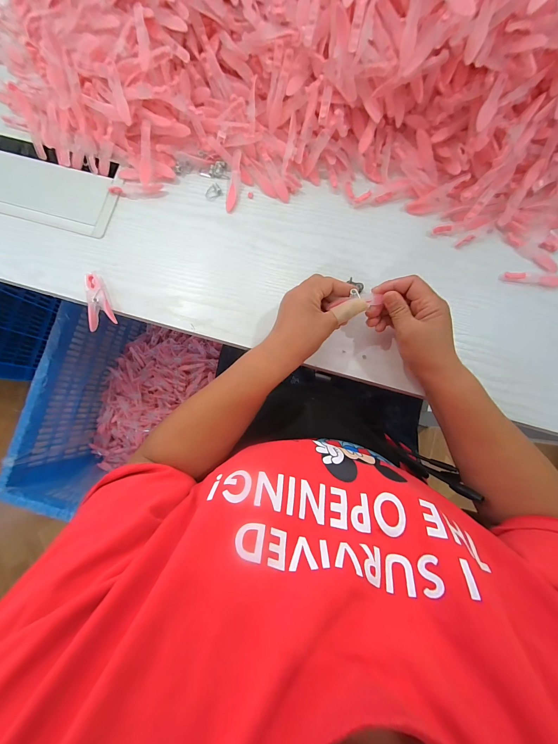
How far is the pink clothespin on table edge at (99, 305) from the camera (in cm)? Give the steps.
Endpoints: (97, 274), (114, 324)
Actual size ≈ 7.1 cm
Apparent size = √((114 − 97)² + (324 − 274)²) = 53 px
Focal length ≈ 280 px
Depth = focal length × actual size / apparent size = 280 × 7.1 / 53 = 37.5 cm
